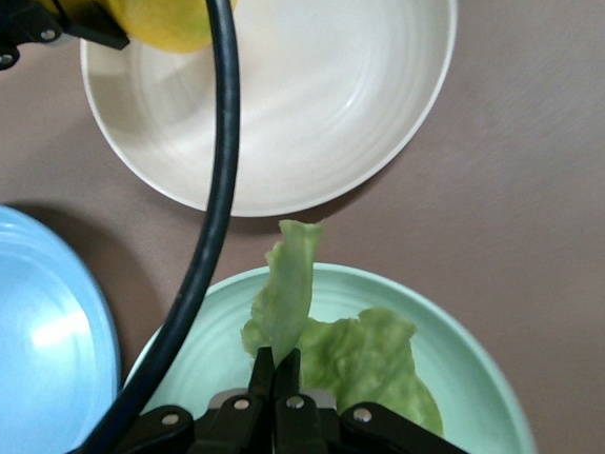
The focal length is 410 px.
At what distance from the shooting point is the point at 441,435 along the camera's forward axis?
18.3cm

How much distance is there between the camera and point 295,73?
0.737 feet

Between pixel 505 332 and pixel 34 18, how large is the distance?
25.5cm

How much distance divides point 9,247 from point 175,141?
121 mm

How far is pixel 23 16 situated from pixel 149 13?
50 millimetres

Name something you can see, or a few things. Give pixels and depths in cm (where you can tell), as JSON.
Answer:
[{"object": "beige plate", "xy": [324, 92], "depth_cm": 22.1}, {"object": "mint plate", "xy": [471, 366], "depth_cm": 19.4}, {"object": "leaf", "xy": [335, 344], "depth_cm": 16.7}, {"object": "black cable", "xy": [217, 178]}]

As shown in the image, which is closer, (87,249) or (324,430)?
(324,430)

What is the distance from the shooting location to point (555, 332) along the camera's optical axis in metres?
0.207

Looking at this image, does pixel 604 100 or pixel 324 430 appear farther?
pixel 604 100

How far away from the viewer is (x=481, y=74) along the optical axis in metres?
0.220

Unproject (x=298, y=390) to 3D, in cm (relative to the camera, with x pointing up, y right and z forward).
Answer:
(-5.3, -0.1, 13.2)

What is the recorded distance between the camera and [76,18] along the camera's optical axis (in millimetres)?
167

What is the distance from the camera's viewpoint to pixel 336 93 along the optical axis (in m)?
0.219

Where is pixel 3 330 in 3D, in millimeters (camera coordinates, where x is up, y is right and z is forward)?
(-62, -180, 246)

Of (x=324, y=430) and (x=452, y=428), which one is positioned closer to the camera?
(x=324, y=430)

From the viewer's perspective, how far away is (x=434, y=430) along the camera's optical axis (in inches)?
6.82

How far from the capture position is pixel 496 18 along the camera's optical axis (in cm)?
22.1

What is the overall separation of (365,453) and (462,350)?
0.366 ft
